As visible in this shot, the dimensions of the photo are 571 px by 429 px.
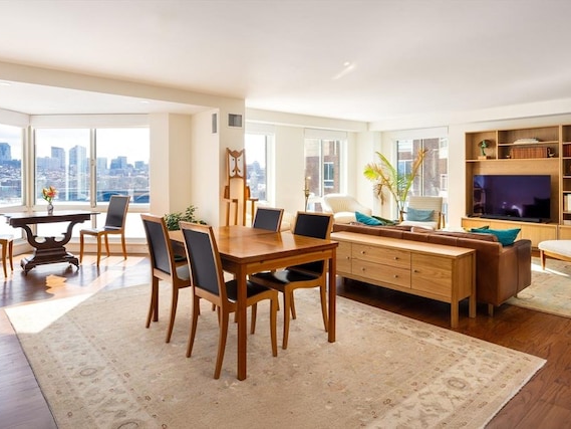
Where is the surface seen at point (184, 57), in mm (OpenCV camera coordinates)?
(-1032, -1594, 4289)

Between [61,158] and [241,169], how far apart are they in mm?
3068

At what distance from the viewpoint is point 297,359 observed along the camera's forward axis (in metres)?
2.81

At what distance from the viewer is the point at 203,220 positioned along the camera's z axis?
6.67 meters

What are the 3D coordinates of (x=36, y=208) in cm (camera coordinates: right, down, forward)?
(-401, -10, 682)

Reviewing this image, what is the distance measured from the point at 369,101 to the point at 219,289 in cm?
506

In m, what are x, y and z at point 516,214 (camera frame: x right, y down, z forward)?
(3.88, 0.00, 7.03)

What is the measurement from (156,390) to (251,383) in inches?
21.5

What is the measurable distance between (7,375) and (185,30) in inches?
111

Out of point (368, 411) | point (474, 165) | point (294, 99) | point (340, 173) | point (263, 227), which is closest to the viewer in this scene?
point (368, 411)

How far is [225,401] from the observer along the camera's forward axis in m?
2.30

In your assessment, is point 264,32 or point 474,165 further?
point 474,165

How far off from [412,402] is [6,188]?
21.7ft

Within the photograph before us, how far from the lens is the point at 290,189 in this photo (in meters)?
8.36

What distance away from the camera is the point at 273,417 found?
214cm

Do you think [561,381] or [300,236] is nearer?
[561,381]

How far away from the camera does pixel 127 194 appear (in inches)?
276

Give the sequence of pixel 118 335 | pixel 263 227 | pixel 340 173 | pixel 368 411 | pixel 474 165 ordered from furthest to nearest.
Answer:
pixel 340 173 > pixel 474 165 > pixel 263 227 > pixel 118 335 > pixel 368 411

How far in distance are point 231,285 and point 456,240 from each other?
2.17 meters

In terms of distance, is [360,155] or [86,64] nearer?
[86,64]

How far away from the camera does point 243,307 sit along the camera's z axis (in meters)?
2.56

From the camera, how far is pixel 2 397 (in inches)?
93.3

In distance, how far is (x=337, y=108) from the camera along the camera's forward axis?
7.34 m
